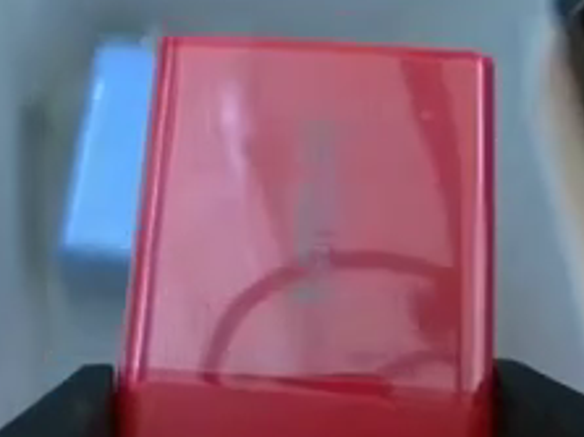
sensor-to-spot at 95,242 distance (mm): 200
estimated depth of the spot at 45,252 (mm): 242
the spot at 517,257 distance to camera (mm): 222
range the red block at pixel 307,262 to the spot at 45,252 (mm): 162
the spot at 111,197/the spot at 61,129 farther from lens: spot at 61,129
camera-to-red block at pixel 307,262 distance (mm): 97
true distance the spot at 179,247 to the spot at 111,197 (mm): 111
